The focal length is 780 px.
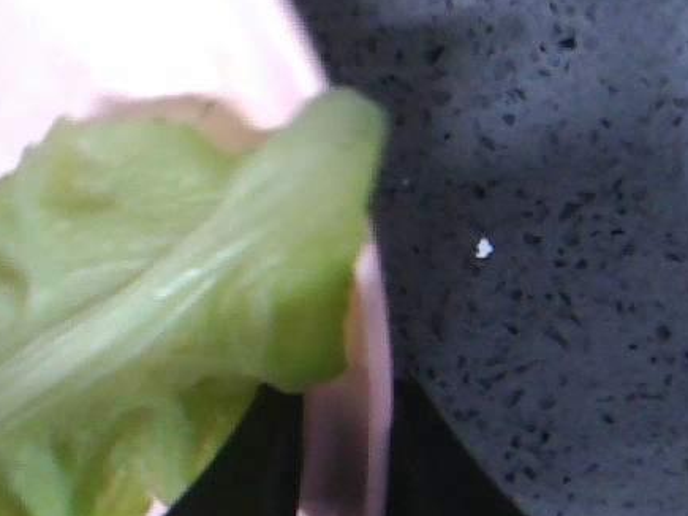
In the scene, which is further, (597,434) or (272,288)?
(597,434)

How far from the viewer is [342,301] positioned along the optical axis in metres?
0.103

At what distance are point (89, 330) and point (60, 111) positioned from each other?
0.032 metres

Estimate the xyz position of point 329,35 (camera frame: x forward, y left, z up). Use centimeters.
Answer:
(12.3, 0.2, 3.5)

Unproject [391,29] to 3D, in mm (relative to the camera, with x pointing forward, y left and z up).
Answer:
(123, -7, 36)

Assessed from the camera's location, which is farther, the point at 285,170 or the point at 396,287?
the point at 396,287

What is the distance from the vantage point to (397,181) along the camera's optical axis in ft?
0.419

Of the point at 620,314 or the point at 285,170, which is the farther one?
the point at 620,314

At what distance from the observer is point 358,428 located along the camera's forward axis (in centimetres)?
10.6

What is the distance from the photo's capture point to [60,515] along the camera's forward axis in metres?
0.114

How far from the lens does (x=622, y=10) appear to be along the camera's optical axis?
0.401ft

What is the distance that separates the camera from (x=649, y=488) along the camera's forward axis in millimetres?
135

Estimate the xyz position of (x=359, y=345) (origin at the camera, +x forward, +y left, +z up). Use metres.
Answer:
(0.105, -0.002, -0.012)

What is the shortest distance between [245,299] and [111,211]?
0.92 inches

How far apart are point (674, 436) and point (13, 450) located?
10.4cm

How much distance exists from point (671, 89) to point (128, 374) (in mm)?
93

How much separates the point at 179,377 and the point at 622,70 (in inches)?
3.23

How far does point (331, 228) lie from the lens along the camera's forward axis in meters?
0.100

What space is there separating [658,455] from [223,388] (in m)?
0.076

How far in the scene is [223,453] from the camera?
3.68 inches

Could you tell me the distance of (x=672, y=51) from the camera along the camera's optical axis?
123 millimetres
